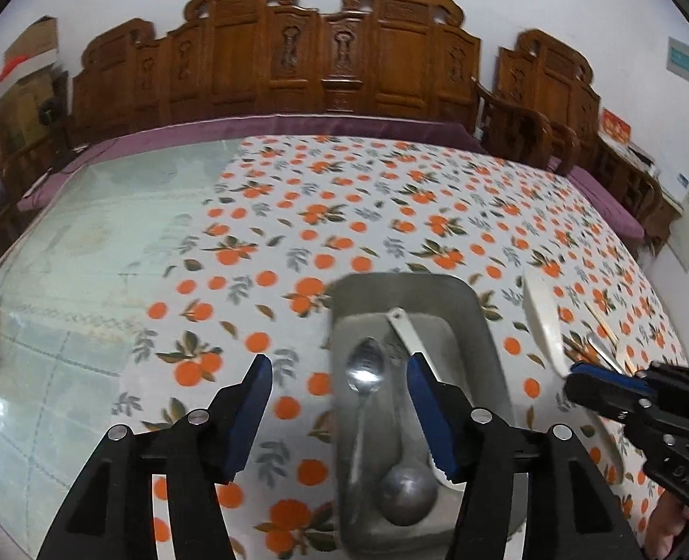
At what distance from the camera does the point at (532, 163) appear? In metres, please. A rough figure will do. 0.68m
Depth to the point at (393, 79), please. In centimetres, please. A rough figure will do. 100cm
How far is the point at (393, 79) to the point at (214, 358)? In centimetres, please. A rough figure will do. 123cm
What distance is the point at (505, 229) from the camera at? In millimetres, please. 392mm
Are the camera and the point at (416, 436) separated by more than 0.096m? Yes
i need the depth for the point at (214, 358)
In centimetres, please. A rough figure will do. 23cm
